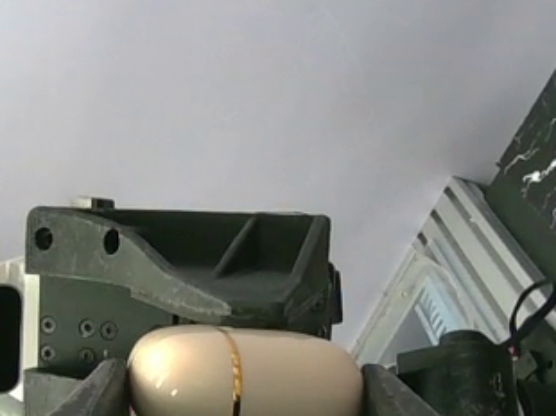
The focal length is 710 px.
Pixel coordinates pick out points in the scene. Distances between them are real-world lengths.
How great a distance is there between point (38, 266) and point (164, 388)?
0.122 metres

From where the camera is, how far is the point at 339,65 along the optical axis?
66.3 centimetres

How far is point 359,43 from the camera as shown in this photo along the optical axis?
656 millimetres

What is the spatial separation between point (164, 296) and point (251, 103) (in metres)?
0.509

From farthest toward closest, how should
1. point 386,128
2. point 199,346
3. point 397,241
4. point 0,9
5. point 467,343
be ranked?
point 397,241, point 386,128, point 0,9, point 467,343, point 199,346

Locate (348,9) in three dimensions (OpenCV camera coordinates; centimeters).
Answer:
(6.1, -17.1, 63.7)

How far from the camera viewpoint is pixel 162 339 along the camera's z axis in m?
0.129

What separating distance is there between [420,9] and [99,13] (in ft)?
0.917

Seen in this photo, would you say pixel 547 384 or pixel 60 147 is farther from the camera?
pixel 60 147

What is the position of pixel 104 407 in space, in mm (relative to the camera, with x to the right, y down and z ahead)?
(-28, 32, 109)

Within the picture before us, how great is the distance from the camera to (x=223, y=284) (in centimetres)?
17.2

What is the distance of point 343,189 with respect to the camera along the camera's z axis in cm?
73.8

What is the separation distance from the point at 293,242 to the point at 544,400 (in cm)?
33.4

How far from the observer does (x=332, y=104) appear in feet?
2.244

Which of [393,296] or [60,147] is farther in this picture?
[393,296]

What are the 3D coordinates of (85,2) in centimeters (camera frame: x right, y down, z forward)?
(-16.1, -17.0, 59.9)

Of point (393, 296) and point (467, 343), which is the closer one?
point (467, 343)

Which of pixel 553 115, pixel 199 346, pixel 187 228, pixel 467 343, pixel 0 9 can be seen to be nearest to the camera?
pixel 199 346

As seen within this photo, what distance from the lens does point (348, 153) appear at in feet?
2.347

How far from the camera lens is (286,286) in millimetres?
166

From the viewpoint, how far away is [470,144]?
730mm

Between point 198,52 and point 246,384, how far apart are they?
54.6cm
